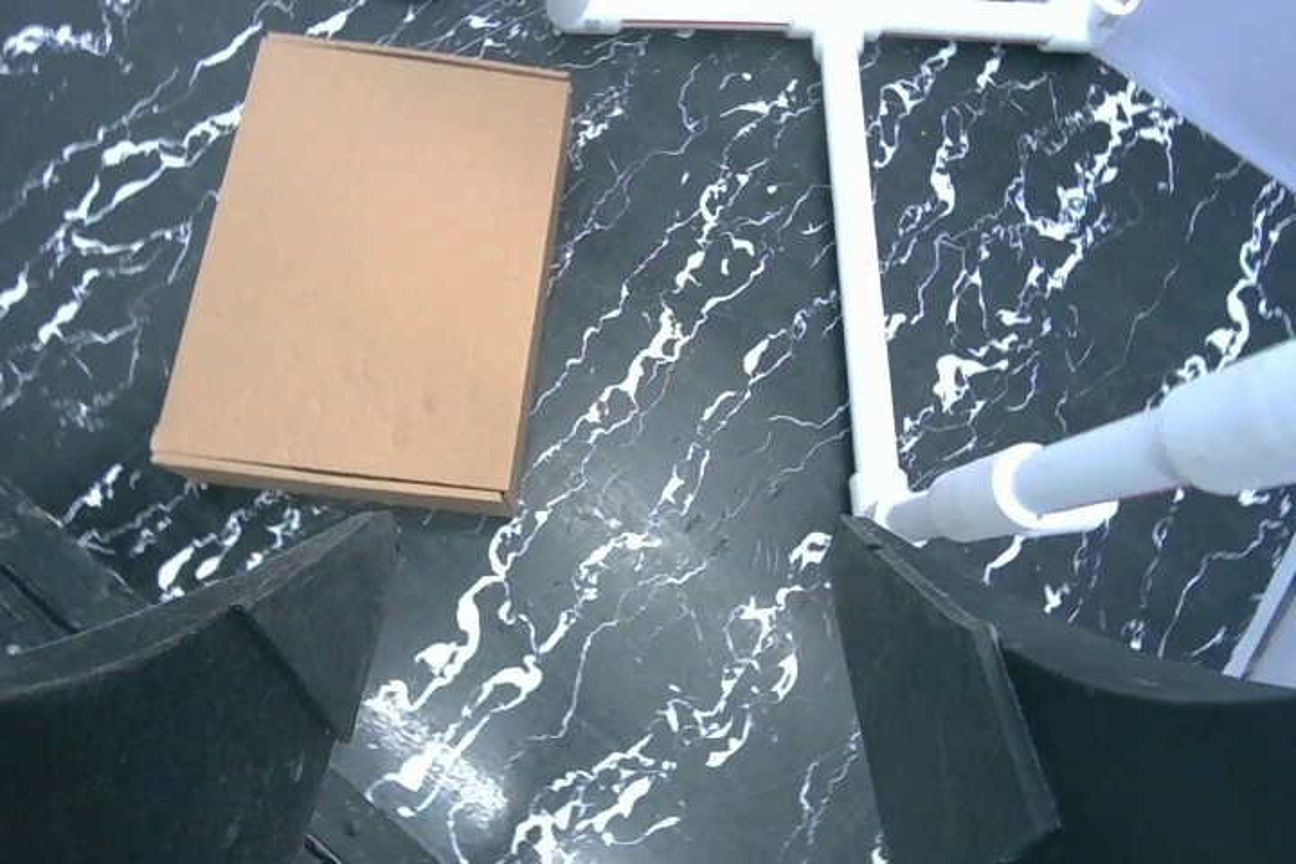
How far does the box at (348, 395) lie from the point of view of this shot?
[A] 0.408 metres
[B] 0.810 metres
A
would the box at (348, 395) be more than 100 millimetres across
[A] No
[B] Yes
B
